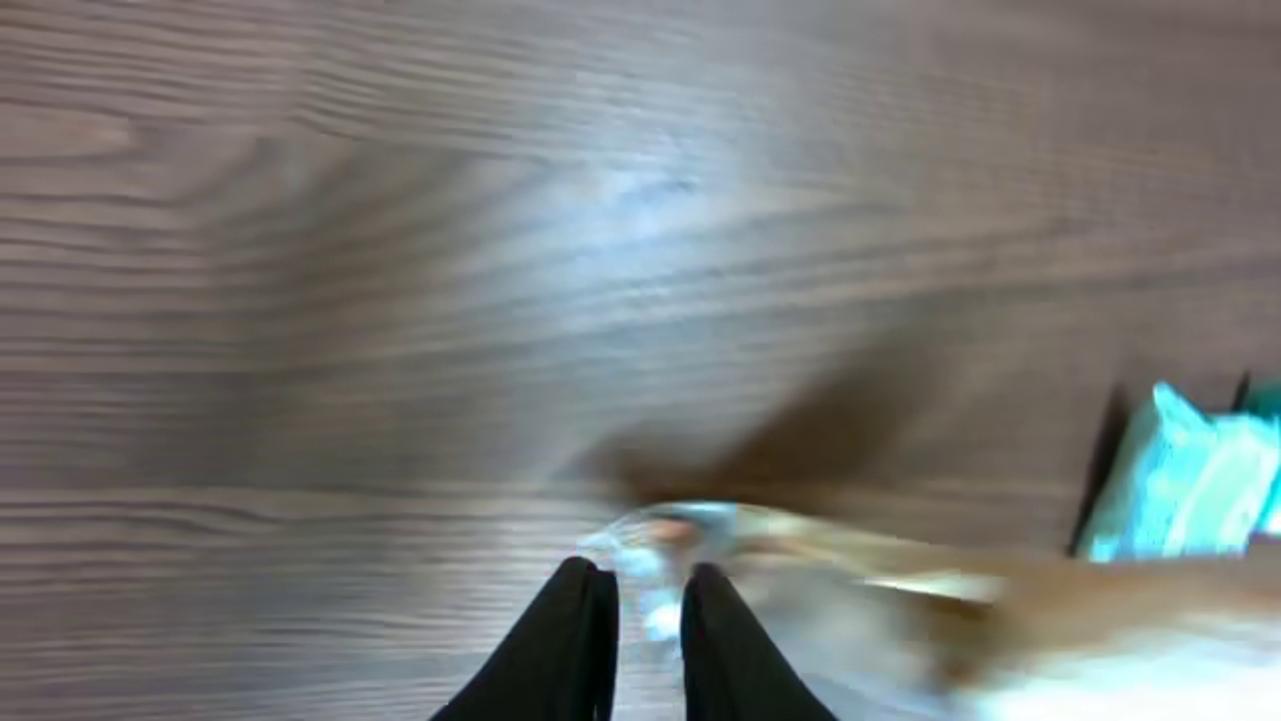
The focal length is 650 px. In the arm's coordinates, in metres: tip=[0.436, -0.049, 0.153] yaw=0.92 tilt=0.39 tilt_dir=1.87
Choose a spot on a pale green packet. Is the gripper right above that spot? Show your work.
Pale green packet: pixel (1197, 461)
Where the gripper would land: (544, 393)
Error right in the picture ≈ 0.283 m
Error up in the picture ≈ -0.036 m
Picture right, in the arm's axes = (cos(yaw), sin(yaw)) = (cos(0.92), sin(0.92)) = (0.606, 0.796)
Picture up, in the arm's axes = (-sin(yaw), cos(yaw)) = (-0.796, 0.606)
Move = error right × picture right + error up × picture up = 0.283 × (0.606, 0.796) + (-0.036) × (-0.796, 0.606) = (0.200, 0.203) m
Goal = tip + move = (0.436, -0.049) + (0.200, 0.203) = (0.636, 0.154) m
Length of the move = √(0.200² + 0.203²) = 0.285 m
Lined up (within 0.02 m)? 0.285 ≥ 0.02, so no
